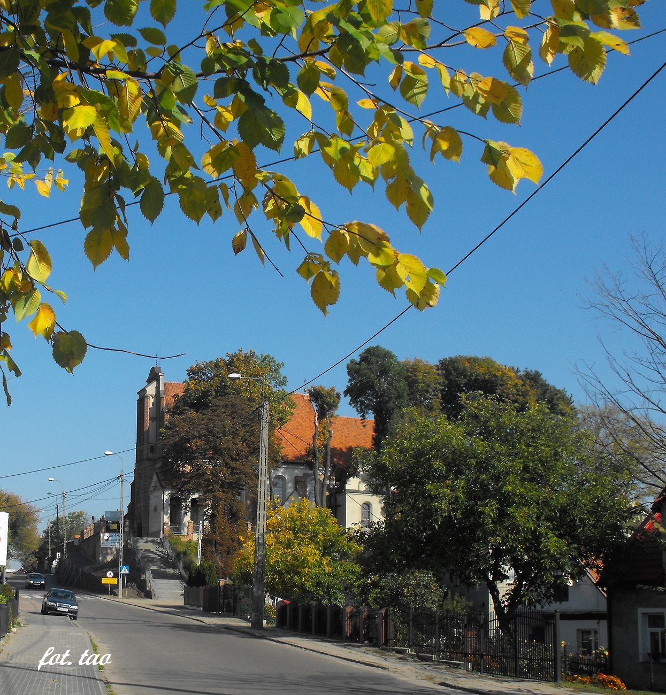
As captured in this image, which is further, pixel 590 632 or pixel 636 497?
pixel 590 632

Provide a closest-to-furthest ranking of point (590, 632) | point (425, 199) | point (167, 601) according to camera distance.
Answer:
point (425, 199) → point (590, 632) → point (167, 601)

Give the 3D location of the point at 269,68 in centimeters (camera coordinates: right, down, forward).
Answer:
(-30, -132, 377)

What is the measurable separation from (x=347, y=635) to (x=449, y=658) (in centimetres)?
617

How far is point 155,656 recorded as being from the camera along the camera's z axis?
1938cm

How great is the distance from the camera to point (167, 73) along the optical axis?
3896 millimetres

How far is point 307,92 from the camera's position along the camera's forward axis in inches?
154

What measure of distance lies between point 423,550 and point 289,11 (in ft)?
70.6

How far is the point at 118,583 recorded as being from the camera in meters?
59.3

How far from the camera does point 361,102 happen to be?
4148mm

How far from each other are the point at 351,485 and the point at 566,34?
202 feet

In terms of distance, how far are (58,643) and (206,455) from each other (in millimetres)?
32903

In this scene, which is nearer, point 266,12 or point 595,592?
point 266,12

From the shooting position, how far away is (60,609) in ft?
114

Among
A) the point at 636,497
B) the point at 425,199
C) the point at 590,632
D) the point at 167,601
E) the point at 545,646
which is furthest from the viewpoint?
the point at 167,601

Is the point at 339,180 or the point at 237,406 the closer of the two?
the point at 339,180

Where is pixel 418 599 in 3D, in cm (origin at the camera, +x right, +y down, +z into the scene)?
(319, 939, 2981)

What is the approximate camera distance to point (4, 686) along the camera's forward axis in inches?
513

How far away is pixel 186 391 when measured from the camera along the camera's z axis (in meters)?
60.5

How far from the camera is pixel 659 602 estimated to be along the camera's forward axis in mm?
20266

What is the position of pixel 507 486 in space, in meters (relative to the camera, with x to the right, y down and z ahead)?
(4.62, 3.66, 21.09)

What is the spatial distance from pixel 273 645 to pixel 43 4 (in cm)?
2313

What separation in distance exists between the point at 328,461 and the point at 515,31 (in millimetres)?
56684
